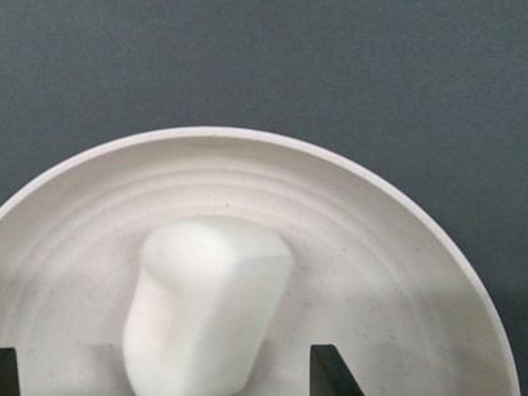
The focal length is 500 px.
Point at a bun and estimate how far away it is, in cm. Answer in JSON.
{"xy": [204, 316], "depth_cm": 17.3}
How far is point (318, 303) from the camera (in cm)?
18.3
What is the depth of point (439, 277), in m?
0.169
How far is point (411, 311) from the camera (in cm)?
17.7
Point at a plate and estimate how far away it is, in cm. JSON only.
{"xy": [39, 250], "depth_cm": 17.9}
